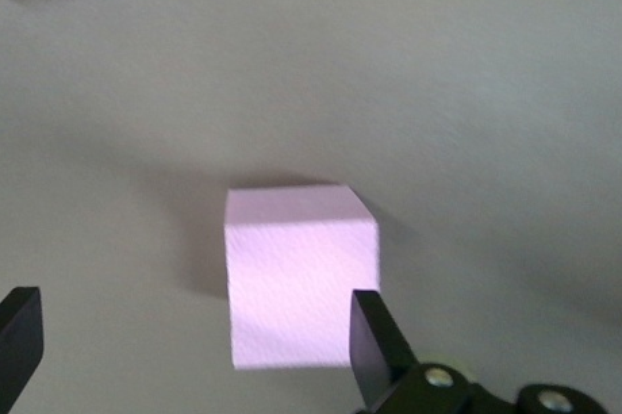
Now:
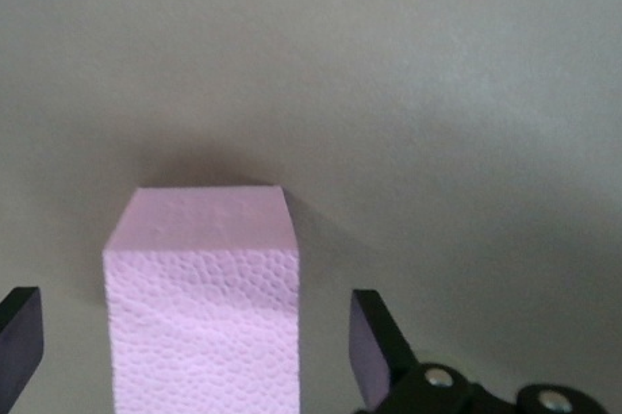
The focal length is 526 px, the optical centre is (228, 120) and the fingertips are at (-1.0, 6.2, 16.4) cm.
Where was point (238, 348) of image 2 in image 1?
[332, 305]
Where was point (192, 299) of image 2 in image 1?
[294, 264]
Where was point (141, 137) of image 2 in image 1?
[231, 148]
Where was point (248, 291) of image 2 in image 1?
[338, 256]
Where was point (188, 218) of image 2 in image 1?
[280, 206]
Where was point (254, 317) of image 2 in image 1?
[344, 278]
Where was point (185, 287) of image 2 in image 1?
[288, 253]
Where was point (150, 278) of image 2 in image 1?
[260, 246]
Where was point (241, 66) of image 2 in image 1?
[311, 88]
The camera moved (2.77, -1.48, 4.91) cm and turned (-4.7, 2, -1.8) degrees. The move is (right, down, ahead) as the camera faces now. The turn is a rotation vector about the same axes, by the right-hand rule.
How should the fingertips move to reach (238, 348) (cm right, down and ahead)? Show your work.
Same point in image 1: (332, 305)
Lens distortion: small
With the camera's turn undone = (332, 305) rotated by (4.7, -2, 1.8) degrees = (306, 260)
Disparity in y = 260 - 348 = -88 px
Pixels from centre = 260 - 120 = 140 px
Depth = (focal length * move down - pixels from centre * move ahead) / disparity = (526 * (-1.48) - 140 * 4.91) / (-88) = (-778.48 - 687.4) / (-88) = -1465.88 / (-88) = 16.7 cm
Right of the camera = (x - centre x) * depth / focal length = (238 - 228) * 16.7 / 526 = 0.3 cm
Down from the camera = (y - centre y) * depth / focal length = (348 - 120) * 16.7 / 526 = 7.2 cm
Offset = (right, down, depth) - fingertips = (0.3, 7.2, 16.7) - (-1.0, 6.2, 16.4) = (1.3, 1.0, 0.3) cm
If I closed now, would that point be between the fingertips? maybe
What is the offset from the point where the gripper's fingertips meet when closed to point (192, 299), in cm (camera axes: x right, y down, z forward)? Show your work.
Same point in image 1: (294, 264)
Lens distortion: small
With the camera's turn undone = (294, 264) rotated by (4.7, -2, 1.8) degrees = (271, 220)
Disparity in x = 271 - 192 = 79 px
Pixels from centre = 271 - 228 = 43 px
Depth = (focal length * move right - pixels from centre * move ahead) / disparity = (526 * 2.77 - 43 * 4.91) / 79 = (1457.02 - 211.13) / 79 = 1245.89 / 79 = 15.8 cm
Right of the camera = (x - centre x) * depth / focal length = (192 - 228) * 15.8 / 526 = -1.1 cm
Down from the camera = (y - centre y) * depth / focal length = (299 - 120) * 15.8 / 526 = 5.4 cm
Offset = (right, down, depth) - fingertips = (-1.1, 5.4, 15.8) - (-1.0, 6.2, 16.4) = (-0.1, -0.8, -0.6) cm
If I closed now, would that point be between the fingertips? yes
